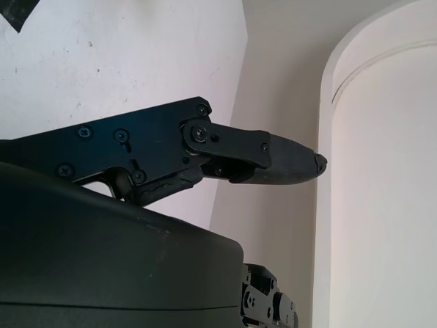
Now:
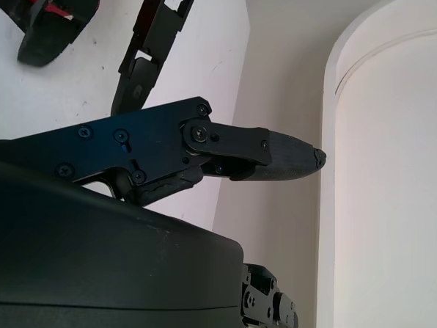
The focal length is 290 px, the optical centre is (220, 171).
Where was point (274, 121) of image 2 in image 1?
[271, 126]
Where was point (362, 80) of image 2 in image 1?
[359, 88]
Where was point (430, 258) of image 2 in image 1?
[426, 267]
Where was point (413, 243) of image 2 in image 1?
[409, 251]
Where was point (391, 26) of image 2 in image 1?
[387, 35]
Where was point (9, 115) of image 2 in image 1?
[0, 114]
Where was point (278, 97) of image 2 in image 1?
[275, 104]
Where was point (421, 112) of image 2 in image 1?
[417, 121]
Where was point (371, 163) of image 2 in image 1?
[367, 170]
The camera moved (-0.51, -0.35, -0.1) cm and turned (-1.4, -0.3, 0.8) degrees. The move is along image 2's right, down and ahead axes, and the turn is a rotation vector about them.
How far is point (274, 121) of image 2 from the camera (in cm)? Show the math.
Same point in image 1: (271, 126)
Lens distortion: small
With the camera's turn undone = (271, 126) rotated by (1.4, 0.3, -0.8) degrees = (272, 118)
Shift in y = 118 - 121 = -3 px, too small to triangulate
Estimated depth ≈ 75.1 cm
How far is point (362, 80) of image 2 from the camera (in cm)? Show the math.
Same point in image 1: (359, 88)
Lens distortion: small
With the camera's turn undone = (359, 88) rotated by (1.4, 0.3, -0.8) degrees = (361, 78)
Shift in y = 78 - 80 = -2 px, too small to triangulate
Estimated depth ≈ 75.9 cm
